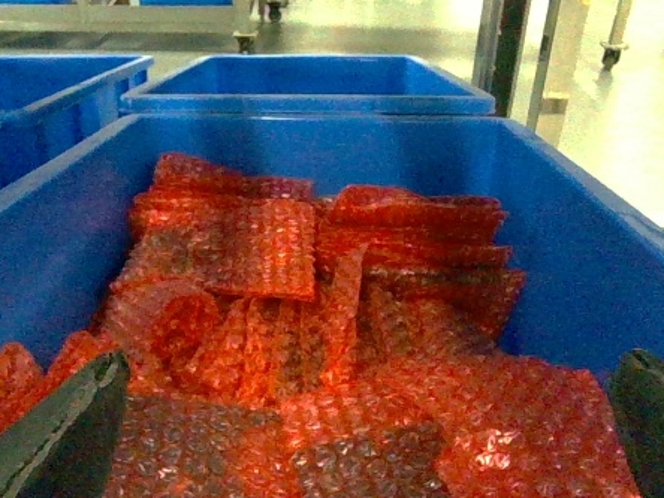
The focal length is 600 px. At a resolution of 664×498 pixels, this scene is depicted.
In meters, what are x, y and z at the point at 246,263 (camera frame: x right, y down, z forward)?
(-0.061, 0.010, 0.421)

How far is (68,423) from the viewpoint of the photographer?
7.7 cm

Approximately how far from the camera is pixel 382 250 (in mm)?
454

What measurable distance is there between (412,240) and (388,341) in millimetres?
106

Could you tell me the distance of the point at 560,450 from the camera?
0.250m

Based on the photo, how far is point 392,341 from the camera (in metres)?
0.387

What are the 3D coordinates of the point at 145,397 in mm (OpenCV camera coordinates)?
(-87, 69, 278)

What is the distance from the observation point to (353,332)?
34.8cm

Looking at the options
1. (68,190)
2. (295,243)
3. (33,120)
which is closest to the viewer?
(68,190)

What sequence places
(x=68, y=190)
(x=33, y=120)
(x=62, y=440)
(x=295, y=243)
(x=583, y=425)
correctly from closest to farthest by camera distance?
(x=62, y=440)
(x=583, y=425)
(x=68, y=190)
(x=295, y=243)
(x=33, y=120)

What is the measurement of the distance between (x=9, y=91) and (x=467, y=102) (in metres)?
0.791

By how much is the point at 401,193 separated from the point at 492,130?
0.132m

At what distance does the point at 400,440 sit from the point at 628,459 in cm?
17.5

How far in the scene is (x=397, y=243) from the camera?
0.459 metres

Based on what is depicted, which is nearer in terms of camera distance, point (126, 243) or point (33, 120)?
point (126, 243)

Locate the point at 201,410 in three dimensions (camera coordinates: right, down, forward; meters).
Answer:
(-0.061, 0.075, 0.278)

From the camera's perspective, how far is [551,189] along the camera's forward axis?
419 millimetres

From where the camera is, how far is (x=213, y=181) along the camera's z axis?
51.2 cm

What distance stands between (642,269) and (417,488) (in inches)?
6.09

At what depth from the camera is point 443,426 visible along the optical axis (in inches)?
10.41

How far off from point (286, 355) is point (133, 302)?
0.358ft

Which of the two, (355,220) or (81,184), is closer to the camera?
(81,184)
